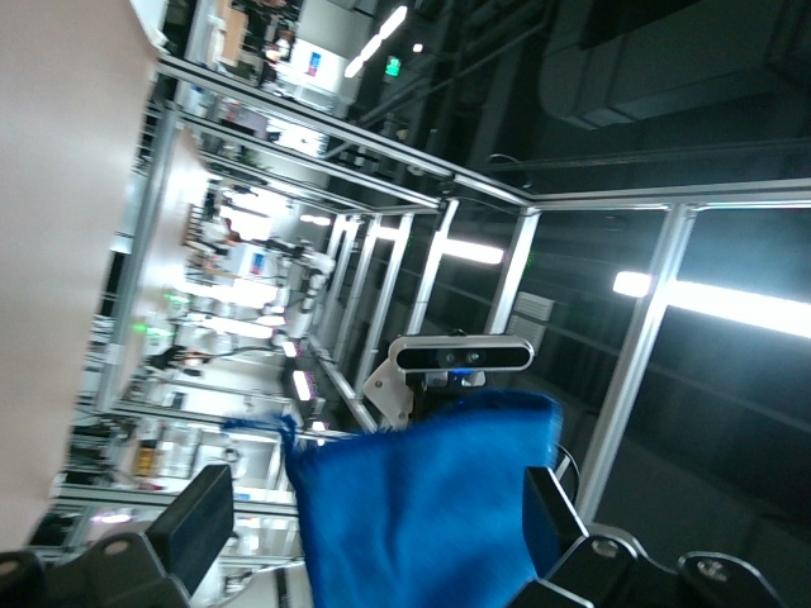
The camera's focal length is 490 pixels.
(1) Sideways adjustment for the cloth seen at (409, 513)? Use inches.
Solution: right 0.4
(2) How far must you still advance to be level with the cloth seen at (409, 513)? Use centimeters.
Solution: 6.8
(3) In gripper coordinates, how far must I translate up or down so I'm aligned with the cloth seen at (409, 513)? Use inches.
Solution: down 1.7
